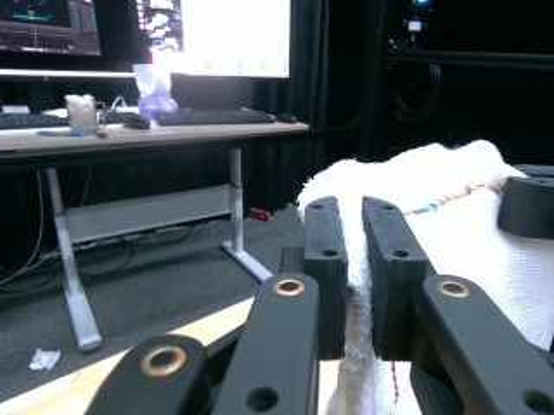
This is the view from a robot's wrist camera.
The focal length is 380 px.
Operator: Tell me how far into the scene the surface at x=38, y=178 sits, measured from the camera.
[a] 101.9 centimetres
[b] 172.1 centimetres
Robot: b
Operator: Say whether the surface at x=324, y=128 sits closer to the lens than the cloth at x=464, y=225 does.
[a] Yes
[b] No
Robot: b
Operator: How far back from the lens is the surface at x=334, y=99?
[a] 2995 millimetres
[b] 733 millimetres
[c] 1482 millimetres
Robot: c
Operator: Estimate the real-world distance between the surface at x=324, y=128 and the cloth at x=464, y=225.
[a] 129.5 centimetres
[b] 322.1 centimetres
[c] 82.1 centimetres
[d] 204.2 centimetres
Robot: a
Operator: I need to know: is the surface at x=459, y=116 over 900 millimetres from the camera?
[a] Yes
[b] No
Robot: a
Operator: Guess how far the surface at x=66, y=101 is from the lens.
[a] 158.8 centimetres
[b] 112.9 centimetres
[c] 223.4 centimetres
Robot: b
